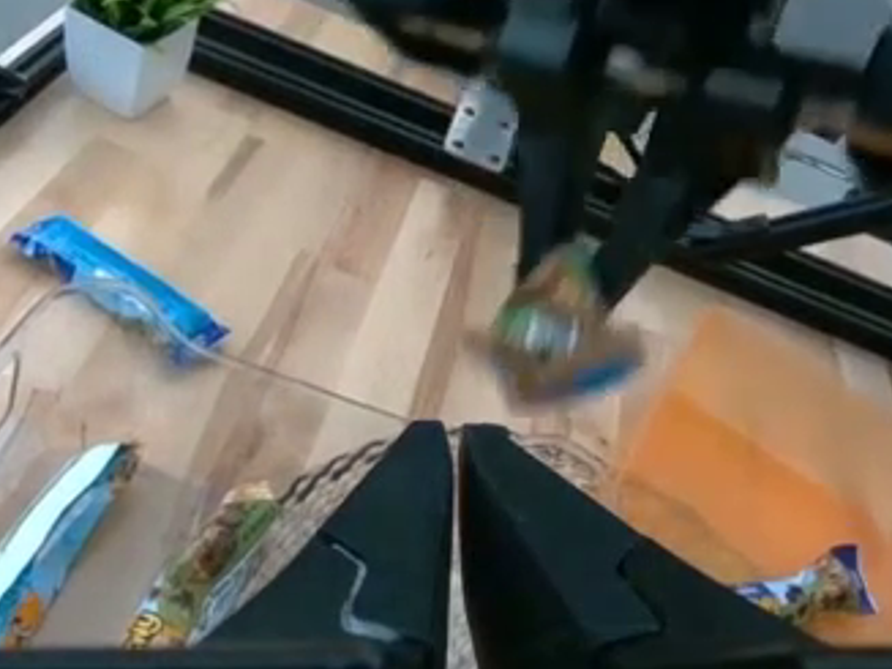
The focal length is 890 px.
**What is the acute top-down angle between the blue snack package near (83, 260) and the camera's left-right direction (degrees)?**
26

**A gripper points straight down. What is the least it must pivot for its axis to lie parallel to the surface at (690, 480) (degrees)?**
89

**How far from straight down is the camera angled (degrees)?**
48

